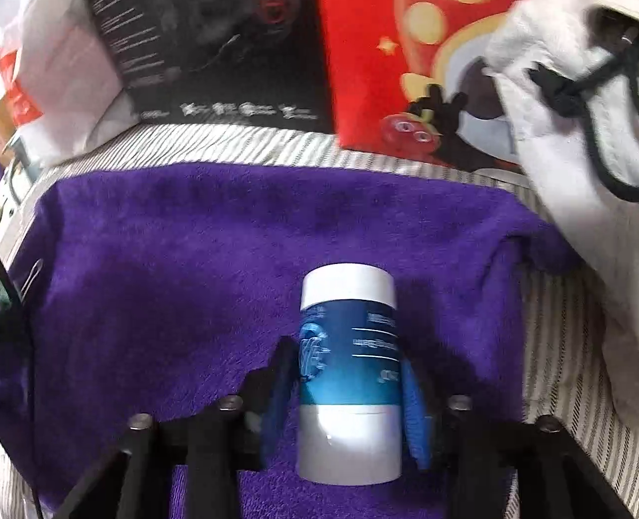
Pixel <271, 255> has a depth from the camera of 15.3 centimeters.
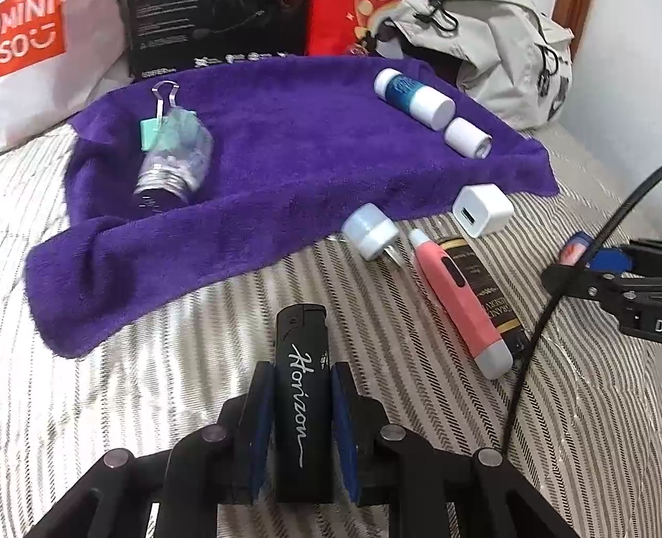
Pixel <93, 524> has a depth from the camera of 3.5 centimeters.
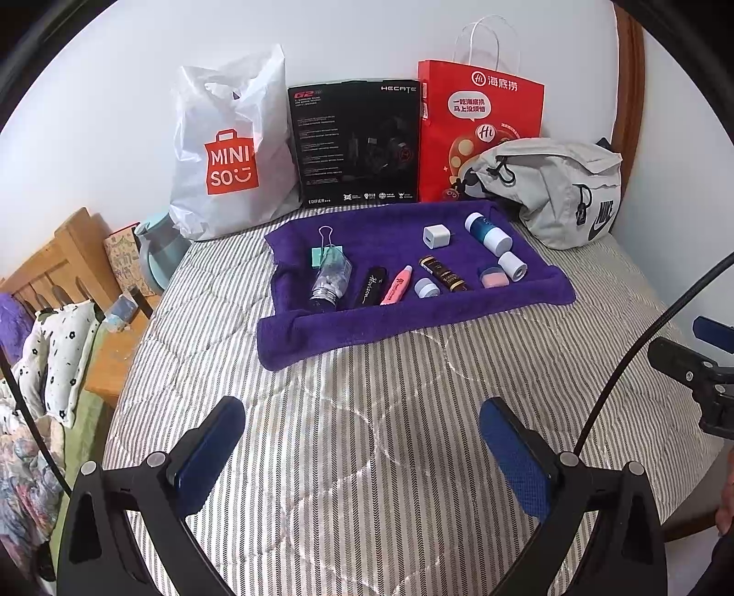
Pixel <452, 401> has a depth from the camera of 24.2 centimeters.
